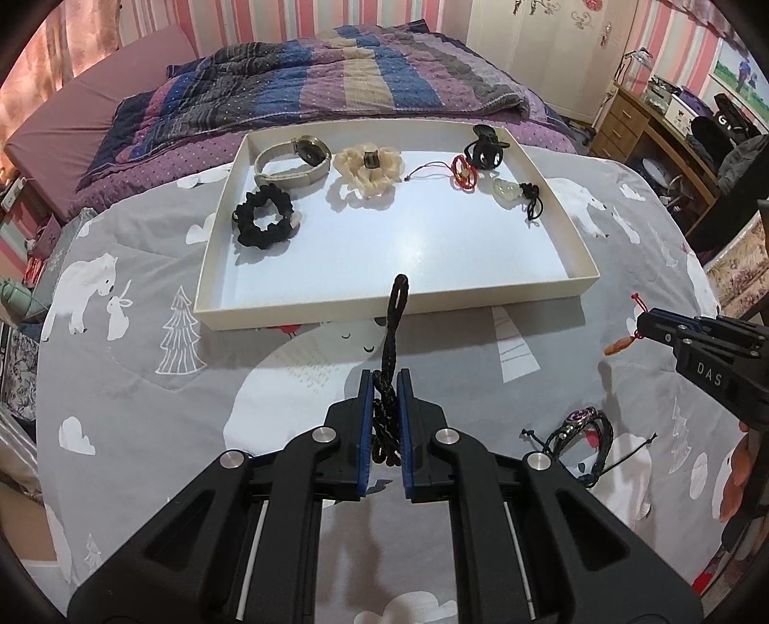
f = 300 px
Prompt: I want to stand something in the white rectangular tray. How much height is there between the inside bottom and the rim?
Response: 32 mm

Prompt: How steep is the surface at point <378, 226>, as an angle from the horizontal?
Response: 1 degree

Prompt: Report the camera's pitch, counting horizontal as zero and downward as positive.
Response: 64 degrees

